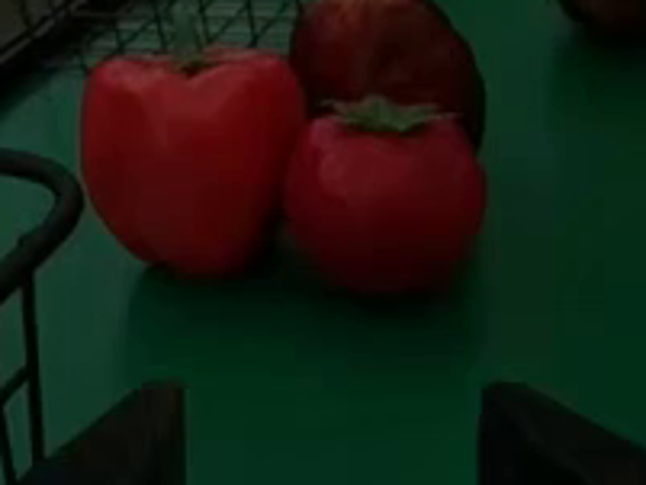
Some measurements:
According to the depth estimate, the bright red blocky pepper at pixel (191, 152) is 336 mm from the camera.
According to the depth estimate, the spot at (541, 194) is 414 mm from the camera.
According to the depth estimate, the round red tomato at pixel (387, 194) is 321 mm from the camera.
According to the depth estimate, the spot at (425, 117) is 340 mm from the camera.
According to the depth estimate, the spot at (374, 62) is 371 mm from the camera.
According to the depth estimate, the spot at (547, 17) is 582 mm from the camera.
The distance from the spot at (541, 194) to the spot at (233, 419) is 169 mm.
